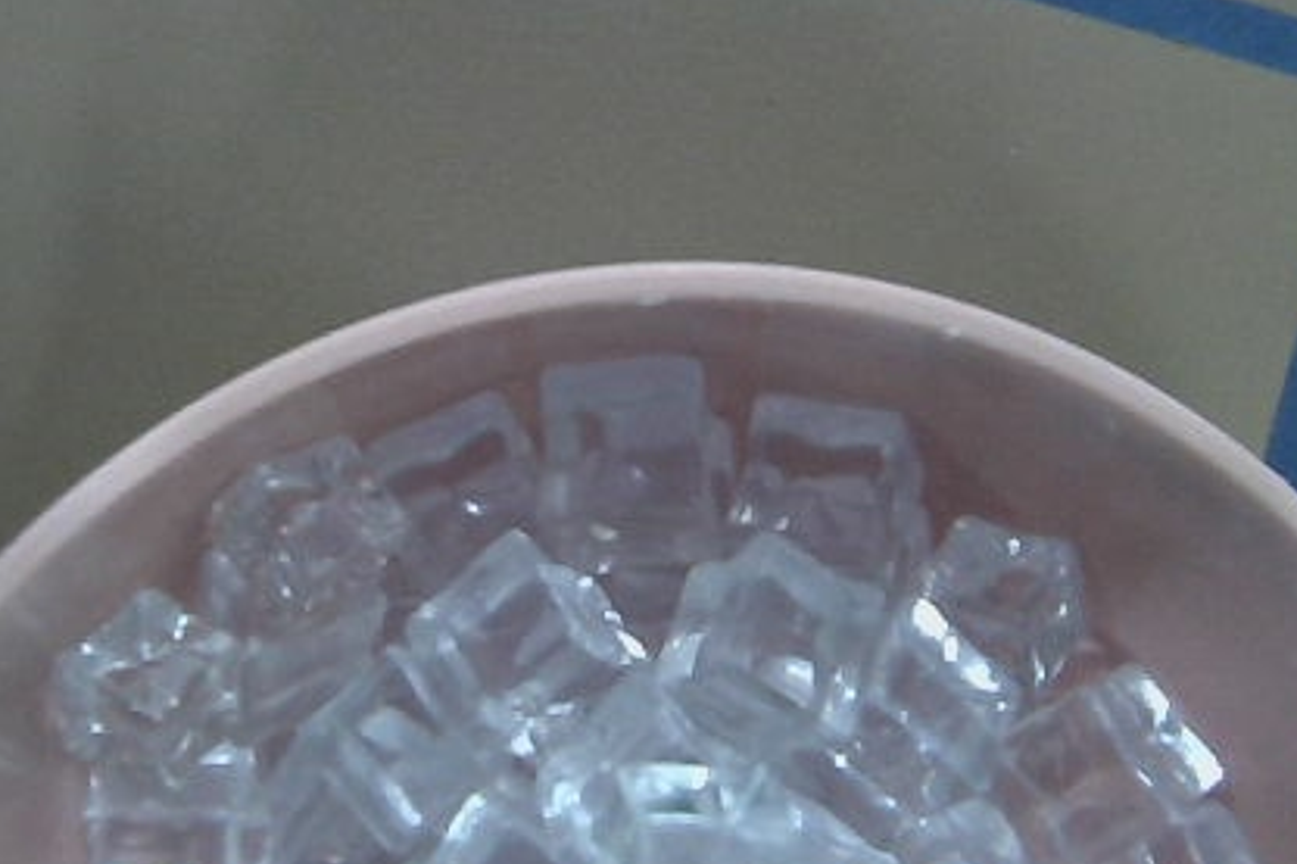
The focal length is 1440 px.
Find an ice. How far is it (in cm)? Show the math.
Location: (830, 481)
Edge pixels: (742, 470), (922, 508)
Size in the image = √((922 - 742)² + (508 - 470)²) = 184 px
Real size ≈ 2.6 cm
Distance = focal length × real size / size in the image = 1440 × 2.6 / 184 = 20.3 cm
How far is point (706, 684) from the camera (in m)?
0.194
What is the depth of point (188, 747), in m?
0.199
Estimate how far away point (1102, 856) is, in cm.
20.1
